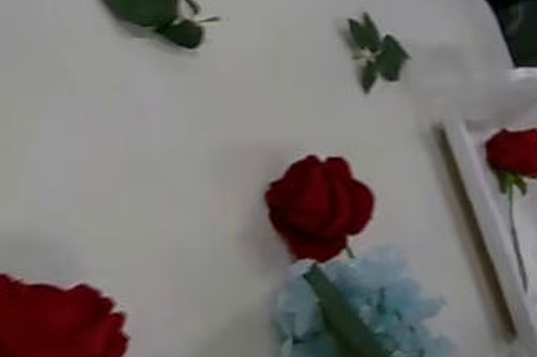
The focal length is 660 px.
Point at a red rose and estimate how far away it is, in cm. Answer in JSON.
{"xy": [315, 210], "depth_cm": 54.9}
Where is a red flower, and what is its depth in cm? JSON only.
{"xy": [32, 342], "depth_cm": 33.3}
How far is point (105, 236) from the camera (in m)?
0.456
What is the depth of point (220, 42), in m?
0.606
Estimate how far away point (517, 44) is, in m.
3.750
